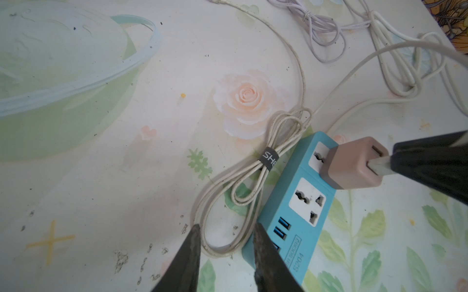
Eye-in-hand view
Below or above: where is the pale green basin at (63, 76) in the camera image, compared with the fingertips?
above
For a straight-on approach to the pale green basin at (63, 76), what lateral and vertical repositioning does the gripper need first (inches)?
left: 7 inches and up: 3 inches
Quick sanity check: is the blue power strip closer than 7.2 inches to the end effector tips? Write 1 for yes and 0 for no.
1
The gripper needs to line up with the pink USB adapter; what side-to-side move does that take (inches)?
right: 4 inches
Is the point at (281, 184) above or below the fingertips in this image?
above
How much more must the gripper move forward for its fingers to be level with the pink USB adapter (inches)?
2 inches
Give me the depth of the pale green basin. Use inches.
7 inches
